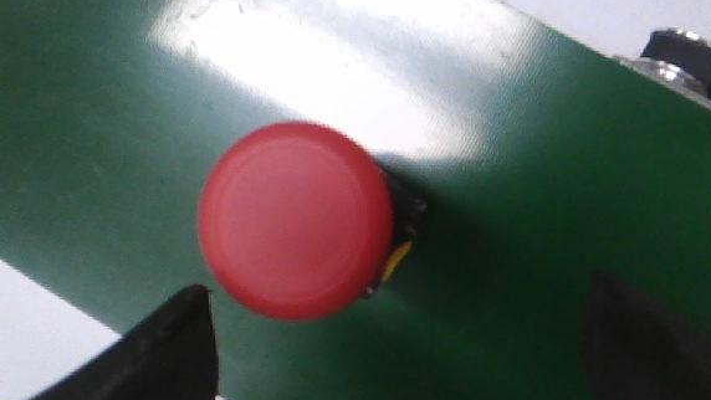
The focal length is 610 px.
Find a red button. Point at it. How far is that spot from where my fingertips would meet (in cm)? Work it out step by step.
Where the fingertips would meet: pixel (409, 327), depth ≈ 11.7 cm
Red button: pixel (296, 204), depth ≈ 11.0 cm
Ahead = object depth − fingertip depth = 11.0 − 11.7 = -0.7 cm
Right of the fingertips ≈ -2.1 cm
Down from the fingertips ≈ -2.4 cm
Total distance = √(ahead² + right² + down²) = √((-0.7)² + (-2.1)² + (-2.4)²) = 3.3 cm
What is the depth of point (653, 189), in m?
0.18
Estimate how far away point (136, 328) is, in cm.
9.7
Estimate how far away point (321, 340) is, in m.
0.19
